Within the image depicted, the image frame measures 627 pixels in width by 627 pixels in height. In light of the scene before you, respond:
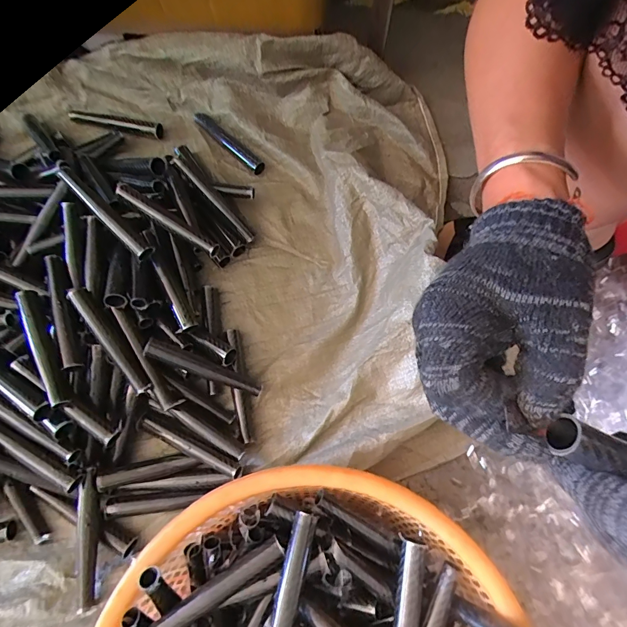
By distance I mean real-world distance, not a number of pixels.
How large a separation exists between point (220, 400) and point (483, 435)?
381 millimetres

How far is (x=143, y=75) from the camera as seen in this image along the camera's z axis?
56.3 centimetres

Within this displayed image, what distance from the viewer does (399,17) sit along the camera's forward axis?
25.27 inches

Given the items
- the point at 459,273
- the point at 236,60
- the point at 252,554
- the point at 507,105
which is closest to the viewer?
the point at 459,273

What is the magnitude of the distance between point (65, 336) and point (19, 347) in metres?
0.09

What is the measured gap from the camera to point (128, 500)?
1.503 feet

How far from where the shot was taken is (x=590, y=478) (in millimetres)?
167

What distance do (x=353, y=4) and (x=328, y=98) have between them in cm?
23.7

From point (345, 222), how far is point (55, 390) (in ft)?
1.32

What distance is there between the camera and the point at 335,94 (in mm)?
578

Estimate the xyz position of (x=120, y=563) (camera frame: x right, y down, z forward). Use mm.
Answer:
(-225, 292, 440)

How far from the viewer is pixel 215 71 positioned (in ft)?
1.82

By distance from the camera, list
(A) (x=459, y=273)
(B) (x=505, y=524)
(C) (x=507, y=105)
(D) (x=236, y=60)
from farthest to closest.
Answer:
(D) (x=236, y=60) > (B) (x=505, y=524) > (C) (x=507, y=105) > (A) (x=459, y=273)

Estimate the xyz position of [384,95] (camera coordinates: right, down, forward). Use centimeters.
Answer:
(11.3, -34.4, 59.5)

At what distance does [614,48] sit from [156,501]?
56.6 cm

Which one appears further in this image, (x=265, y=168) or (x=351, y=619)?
(x=265, y=168)

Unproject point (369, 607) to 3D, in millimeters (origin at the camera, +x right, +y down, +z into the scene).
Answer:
(55, 289, 371)

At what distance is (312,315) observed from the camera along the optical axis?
20.96 inches

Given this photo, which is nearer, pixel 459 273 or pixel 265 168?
pixel 459 273

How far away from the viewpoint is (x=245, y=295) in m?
0.54

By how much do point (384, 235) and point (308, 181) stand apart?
0.503ft

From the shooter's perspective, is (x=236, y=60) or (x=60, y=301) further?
(x=236, y=60)

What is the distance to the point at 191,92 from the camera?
58.3 centimetres
